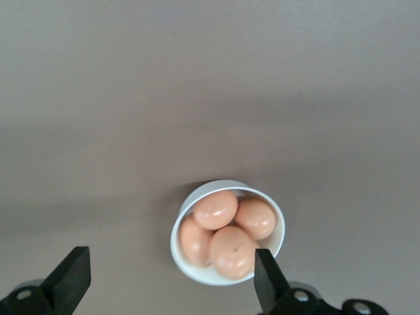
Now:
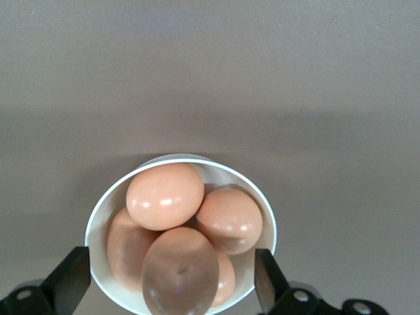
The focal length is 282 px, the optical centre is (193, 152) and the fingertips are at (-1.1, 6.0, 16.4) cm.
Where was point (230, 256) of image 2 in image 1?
[258, 240]
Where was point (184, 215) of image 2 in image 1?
[228, 219]
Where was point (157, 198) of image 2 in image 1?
[212, 212]
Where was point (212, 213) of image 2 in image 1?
[244, 216]
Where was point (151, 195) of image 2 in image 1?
[209, 210]
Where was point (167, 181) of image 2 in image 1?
[217, 201]
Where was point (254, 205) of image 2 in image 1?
[269, 209]
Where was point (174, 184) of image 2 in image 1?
[220, 203]
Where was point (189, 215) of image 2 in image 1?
[231, 218]
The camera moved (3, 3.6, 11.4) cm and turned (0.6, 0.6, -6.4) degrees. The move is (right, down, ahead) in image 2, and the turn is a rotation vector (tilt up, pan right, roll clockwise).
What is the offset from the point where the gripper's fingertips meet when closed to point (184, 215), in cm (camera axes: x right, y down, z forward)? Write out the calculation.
Same point in image 1: (228, 219)
Lens distortion: small
Corrected for the turn = (228, 219) rotated by (-0.6, -0.6, 6.4) degrees = (217, 225)
Disparity in x = 217 − 184 = 33 px
Pixels from centre = 217 − 193 = 24 px
Depth = (focal length × move right − pixels from centre × move ahead) ÷ disparity = (282 × 3 − 24 × 11.4) ÷ 33 = (846 − 273.6) ÷ 33 = 572.4 ÷ 33 = 17.3 cm
Right of the camera = (x − centre x) × depth ÷ focal length = (184 − 193) × 17.3 ÷ 282 = -0.6 cm
Down from the camera = (y − centre y) × depth ÷ focal length = (215 − 152) × 17.3 ÷ 282 = 3.9 cm
Offset = (right, down, depth) − fingertips = (-0.6, 3.9, 17.3) − (-1.1, 6.0, 16.4) = (0.5, -2.1, 0.9) cm
Between the fingers? no
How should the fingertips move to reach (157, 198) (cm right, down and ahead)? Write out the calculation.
Same point in image 1: (212, 212)
Lens distortion: small
Corrected for the turn = (212, 212) rotated by (-0.6, -0.6, 6.4) degrees = (202, 217)
Disparity in x = 202 − 157 = 45 px
Pixels from centre = 202 − 193 = 9 px
Depth = (focal length × move right − pixels from centre × move ahead) ÷ disparity = (282 × 3 − 9 × 11.4) ÷ 45 = (846 − 102.6) ÷ 45 = 743.4 ÷ 45 = 16.5 cm
Right of the camera = (x − centre x) × depth ÷ focal length = (157 − 193) × 16.5 ÷ 282 = -2.1 cm
Down from the camera = (y − centre y) × depth ÷ focal length = (198 − 152) × 16.5 ÷ 282 = 2.7 cm
Offset = (right, down, depth) − fingertips = (-2.1, 2.7, 16.5) − (-1.1, 6.0, 16.4) = (-1.0, -3.3, 0.1) cm
Between the fingers? no
